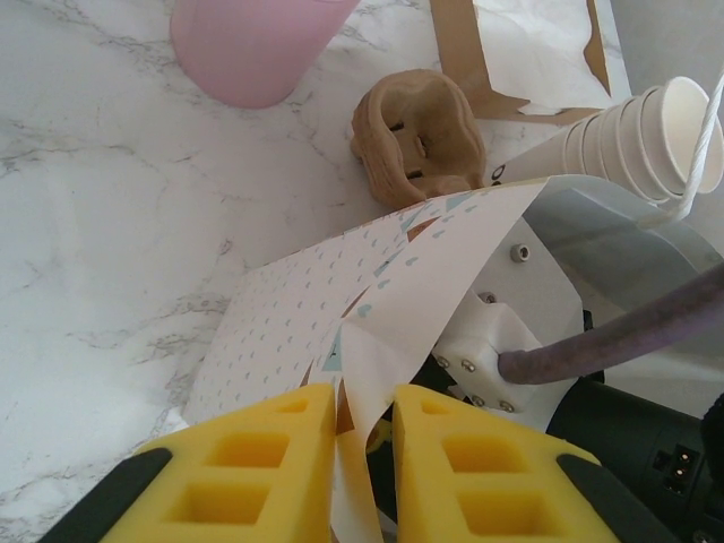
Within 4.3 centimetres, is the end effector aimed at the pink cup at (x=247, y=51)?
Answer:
no
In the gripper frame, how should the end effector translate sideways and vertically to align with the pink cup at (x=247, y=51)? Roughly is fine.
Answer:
left by 0.08 metres, up by 0.06 metres
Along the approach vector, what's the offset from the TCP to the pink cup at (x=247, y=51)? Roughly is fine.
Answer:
0.25 metres
